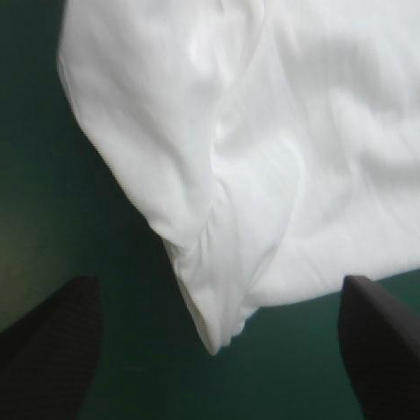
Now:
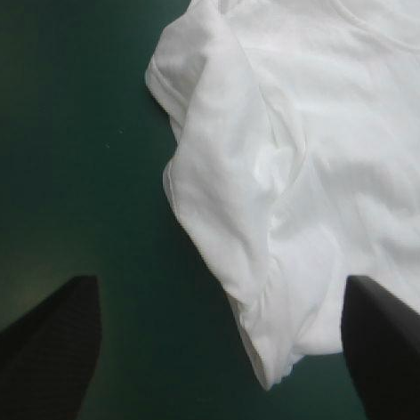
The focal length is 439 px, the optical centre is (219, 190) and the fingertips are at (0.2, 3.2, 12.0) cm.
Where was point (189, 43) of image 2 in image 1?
out of view
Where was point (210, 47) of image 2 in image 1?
out of view
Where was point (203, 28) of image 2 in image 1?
out of view
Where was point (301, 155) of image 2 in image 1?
[257, 24]
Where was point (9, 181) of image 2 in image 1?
out of view
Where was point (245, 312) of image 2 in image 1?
[181, 257]
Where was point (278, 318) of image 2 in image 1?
[225, 263]
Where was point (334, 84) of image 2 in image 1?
out of view
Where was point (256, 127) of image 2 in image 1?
out of view
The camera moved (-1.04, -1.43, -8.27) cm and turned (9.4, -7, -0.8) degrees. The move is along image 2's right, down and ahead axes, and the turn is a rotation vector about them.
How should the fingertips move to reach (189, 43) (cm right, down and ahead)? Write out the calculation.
Match in image 1: out of view, so can't triangulate
Depth ≈ 29.6 cm
Right of the camera = (x − centre x) × depth / focal length = (189 − 219) × 29.6 / 439 = -2.0 cm
Down from the camera = (y − centre y) × depth / focal length = (43 − 190) × 29.6 / 439 = -9.9 cm
From the fingertips = (right, down, depth) − fingertips = (-2.0, -9.9, 29.6) − (0.2, 3.2, 12.0) = (-2.2, -13.1, 17.6) cm
If I closed now, would that point be between the fingertips? no
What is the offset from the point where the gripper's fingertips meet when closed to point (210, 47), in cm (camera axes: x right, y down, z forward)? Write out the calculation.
Match in image 1: out of view, so can't triangulate
Depth ≈ 28.4 cm
Right of the camera = (x − centre x) × depth / focal length = (210 − 219) × 28.4 / 439 = -0.6 cm
Down from the camera = (y − centre y) × depth / focal length = (47 − 190) × 28.4 / 439 = -9.3 cm
From the fingertips = (right, down, depth) − fingertips = (-0.6, -9.3, 28.4) − (0.2, 3.2, 12.0) = (-0.8, -12.5, 16.4) cm
If I closed now, would that point be between the fingertips? no
